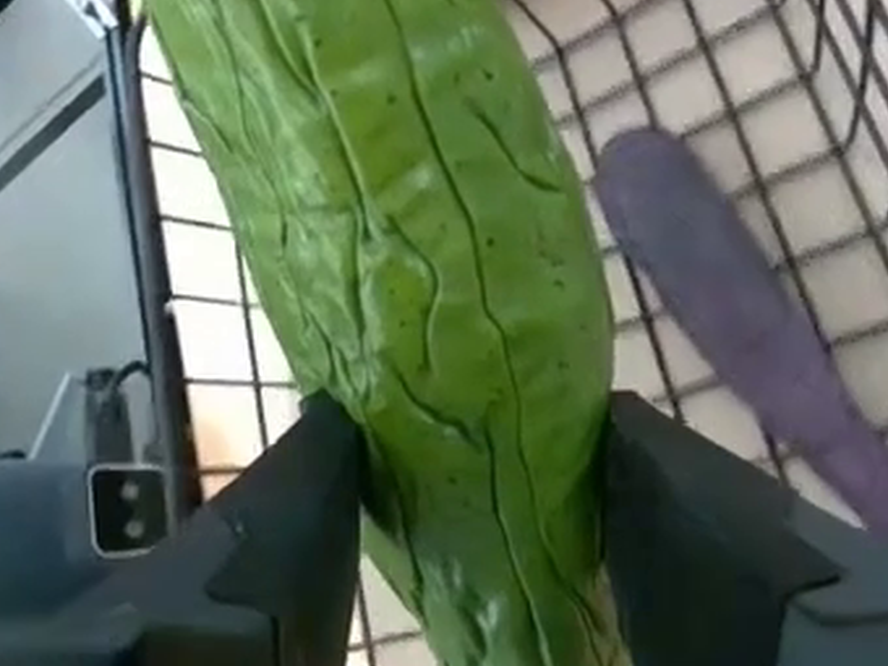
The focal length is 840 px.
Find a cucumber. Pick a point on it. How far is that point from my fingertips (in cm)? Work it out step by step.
Where the fingertips would meet: pixel (468, 428), depth ≈ 10.9 cm
Cucumber: pixel (364, 105), depth ≈ 8.5 cm
Ahead = object depth - fingertip depth = 8.5 - 10.9 = -2.4 cm
Right of the fingertips ≈ -1.3 cm
Down from the fingertips ≈ -3.7 cm
Total distance = √(ahead² + right² + down²) = √((-2.4)² + (-1.3)² + (-3.7)²) = 4.6 cm
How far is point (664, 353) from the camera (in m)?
0.290
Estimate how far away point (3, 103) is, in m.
2.770
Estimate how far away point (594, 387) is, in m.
0.093
